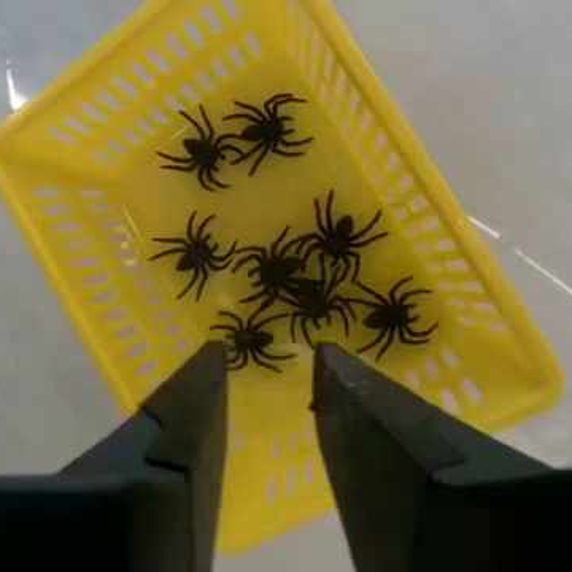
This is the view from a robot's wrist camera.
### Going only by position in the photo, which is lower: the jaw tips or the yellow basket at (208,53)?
the jaw tips

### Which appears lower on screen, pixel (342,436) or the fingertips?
pixel (342,436)

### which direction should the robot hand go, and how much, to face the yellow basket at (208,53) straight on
left 1.8 cm, up 6.8 cm

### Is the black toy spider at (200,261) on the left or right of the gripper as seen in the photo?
left

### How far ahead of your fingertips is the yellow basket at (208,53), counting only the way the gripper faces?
9.5 cm

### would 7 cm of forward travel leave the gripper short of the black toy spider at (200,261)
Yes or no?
yes

